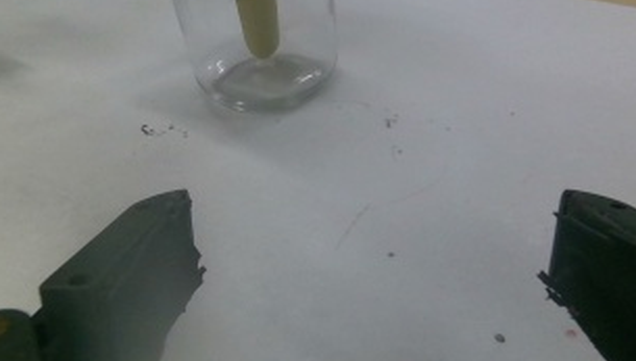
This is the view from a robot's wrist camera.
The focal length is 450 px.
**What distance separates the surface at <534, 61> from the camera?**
0.272 m.

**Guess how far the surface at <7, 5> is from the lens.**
0.446 m.

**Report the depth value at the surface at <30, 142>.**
0.253 m.

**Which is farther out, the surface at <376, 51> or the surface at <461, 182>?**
The surface at <376, 51>.

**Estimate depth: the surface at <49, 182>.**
0.224 m.

